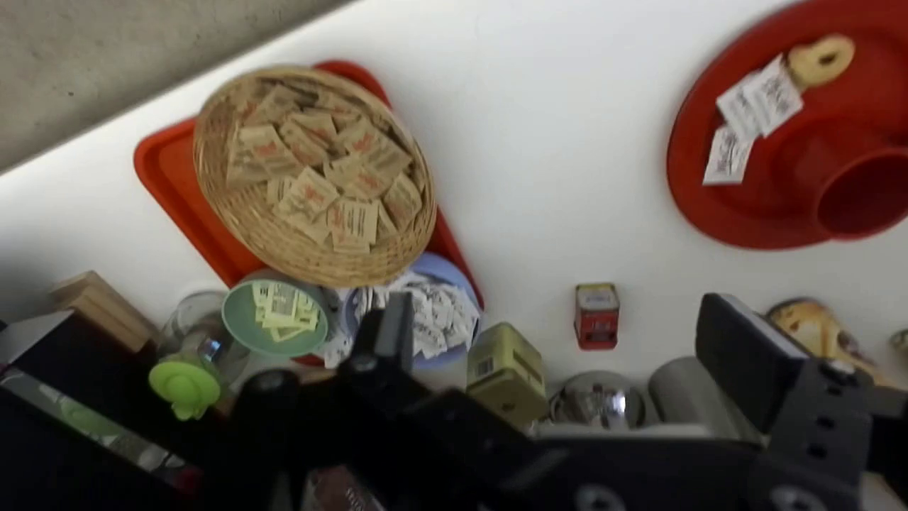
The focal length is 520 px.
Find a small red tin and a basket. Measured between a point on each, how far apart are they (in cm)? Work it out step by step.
Small red tin: pixel (596, 319), depth: about 59.0 cm
Basket: pixel (312, 262), depth: about 54.1 cm
Difference across the image: about 31.6 cm
Depth difference = 59.0 - 54.1 = 4.9 cm
Straight-line distance = sqrt(difference across the image^2 + depth difference^2) = sqrt(31.6^2 + 4.9^2) = 32.0 cm
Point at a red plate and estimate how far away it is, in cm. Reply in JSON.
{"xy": [709, 212], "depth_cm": 54.2}
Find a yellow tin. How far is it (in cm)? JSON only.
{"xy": [506, 370], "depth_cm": 59.3}
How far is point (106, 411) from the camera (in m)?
0.570
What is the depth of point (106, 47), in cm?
143.0
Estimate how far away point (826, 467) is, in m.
0.082
